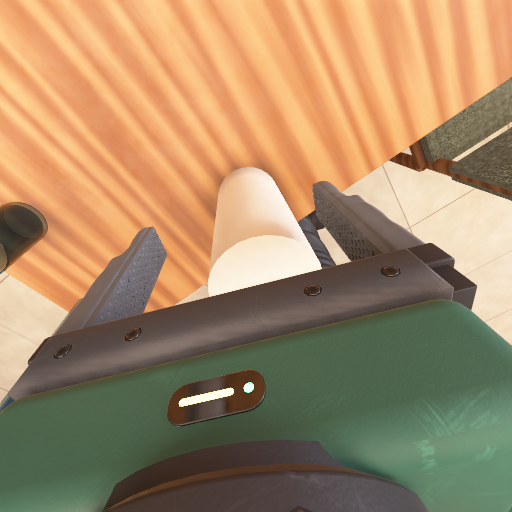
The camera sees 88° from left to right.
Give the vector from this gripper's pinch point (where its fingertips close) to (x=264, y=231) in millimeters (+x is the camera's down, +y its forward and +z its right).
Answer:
(7, 3, 20)

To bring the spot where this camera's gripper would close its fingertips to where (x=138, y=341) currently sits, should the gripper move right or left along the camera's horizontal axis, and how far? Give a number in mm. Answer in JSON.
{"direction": "left", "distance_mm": 17}

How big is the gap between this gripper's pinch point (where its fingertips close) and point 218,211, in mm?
109

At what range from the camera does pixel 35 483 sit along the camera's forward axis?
0.044 metres

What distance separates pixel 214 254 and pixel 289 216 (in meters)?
0.077

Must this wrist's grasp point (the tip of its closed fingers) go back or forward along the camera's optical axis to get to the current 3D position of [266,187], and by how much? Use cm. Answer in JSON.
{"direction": "forward", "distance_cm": 10.8}

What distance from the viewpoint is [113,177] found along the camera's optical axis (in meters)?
0.362

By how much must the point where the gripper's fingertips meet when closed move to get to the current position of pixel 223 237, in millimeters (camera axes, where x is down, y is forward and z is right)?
(10, 25, -12)

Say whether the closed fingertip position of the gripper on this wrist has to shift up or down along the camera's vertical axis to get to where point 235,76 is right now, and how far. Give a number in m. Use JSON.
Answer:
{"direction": "up", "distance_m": 0.191}

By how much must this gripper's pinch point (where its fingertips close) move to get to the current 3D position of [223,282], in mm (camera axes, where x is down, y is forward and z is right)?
(45, 15, -11)

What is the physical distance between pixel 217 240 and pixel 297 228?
67 mm

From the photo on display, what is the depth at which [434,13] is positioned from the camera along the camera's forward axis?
11.88 inches

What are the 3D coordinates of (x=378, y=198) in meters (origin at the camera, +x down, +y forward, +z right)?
(-0.265, 1.208, 0.565)

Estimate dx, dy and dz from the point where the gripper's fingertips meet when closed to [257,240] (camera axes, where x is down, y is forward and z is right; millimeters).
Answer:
(14, -1, 15)

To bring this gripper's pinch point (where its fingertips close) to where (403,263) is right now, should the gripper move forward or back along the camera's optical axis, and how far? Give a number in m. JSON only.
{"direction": "back", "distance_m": 0.114}

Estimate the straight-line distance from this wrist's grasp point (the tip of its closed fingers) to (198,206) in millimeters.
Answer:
227

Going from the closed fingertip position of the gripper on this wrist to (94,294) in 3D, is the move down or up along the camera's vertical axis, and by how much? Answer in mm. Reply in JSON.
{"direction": "down", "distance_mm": 42}

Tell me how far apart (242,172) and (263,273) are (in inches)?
7.67

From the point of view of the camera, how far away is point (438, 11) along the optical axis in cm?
30.1

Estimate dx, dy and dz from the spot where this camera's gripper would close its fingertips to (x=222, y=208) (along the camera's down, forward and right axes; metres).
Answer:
(-0.025, 0.089, -0.021)
